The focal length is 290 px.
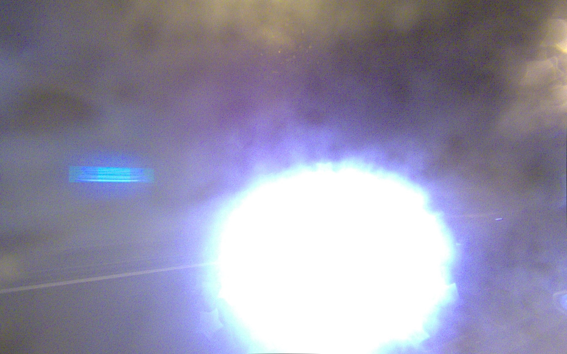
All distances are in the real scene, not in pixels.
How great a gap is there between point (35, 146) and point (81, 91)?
123cm

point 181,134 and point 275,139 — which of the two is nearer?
point 181,134

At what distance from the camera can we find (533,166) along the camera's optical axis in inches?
597

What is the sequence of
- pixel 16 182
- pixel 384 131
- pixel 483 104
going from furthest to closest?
pixel 483 104
pixel 384 131
pixel 16 182

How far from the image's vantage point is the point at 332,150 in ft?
27.7

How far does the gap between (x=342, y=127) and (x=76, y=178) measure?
663 centimetres

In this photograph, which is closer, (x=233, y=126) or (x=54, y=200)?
(x=54, y=200)

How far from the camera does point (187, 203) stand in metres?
6.38

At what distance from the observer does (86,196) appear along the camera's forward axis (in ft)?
17.9

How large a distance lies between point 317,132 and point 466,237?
15.6ft

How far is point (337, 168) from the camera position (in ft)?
28.2

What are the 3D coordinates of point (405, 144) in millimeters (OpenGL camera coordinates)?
(4249, 1188, -10267)

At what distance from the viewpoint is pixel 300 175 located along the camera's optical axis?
800 centimetres

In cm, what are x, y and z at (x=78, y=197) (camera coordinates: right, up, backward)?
(-385, -33, -541)

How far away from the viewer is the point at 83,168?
5473 mm

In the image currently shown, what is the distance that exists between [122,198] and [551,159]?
67.0 ft

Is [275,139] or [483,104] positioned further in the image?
[483,104]

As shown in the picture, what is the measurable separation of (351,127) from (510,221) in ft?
15.6

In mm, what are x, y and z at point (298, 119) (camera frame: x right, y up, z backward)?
(347, 1569, -7925)

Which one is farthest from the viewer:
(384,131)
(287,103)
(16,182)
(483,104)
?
(483,104)

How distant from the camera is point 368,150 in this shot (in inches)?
367

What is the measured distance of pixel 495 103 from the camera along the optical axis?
39.5ft

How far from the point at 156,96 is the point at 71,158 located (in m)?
1.91
